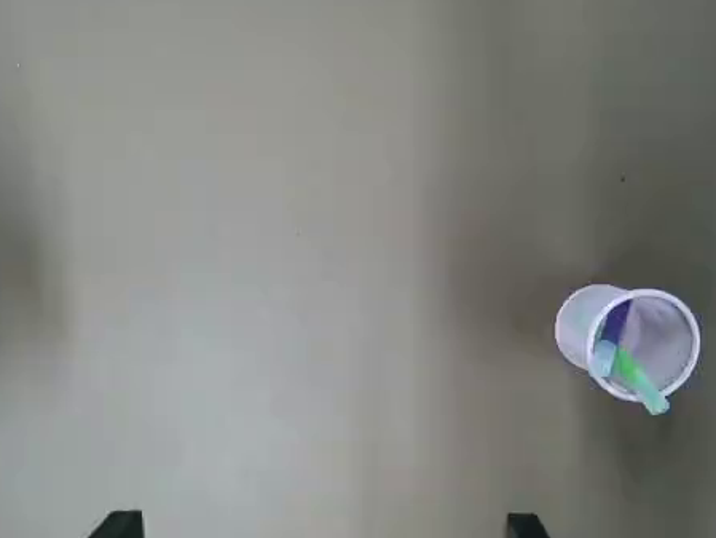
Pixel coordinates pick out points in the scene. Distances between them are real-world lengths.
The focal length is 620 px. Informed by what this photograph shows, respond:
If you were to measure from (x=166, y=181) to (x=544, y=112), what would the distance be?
0.346 m

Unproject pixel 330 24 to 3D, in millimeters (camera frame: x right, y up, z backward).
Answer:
(-24, 213, -560)

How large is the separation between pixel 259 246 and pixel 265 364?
111 mm

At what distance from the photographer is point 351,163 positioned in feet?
1.863

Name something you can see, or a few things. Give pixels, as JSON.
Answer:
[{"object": "pink cup", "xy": [629, 345]}]

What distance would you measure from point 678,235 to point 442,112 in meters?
0.246

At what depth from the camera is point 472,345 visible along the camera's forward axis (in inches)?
22.79

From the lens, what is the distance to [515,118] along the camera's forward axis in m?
0.565

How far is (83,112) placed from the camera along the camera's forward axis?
0.566 m

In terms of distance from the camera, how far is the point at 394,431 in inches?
23.02

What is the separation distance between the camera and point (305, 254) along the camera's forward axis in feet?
1.882

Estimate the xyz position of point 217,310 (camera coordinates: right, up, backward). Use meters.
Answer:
(-0.131, -0.039, -0.577)

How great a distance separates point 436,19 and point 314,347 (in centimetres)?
31.1

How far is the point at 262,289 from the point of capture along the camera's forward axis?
0.576 meters

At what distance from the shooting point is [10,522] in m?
0.592
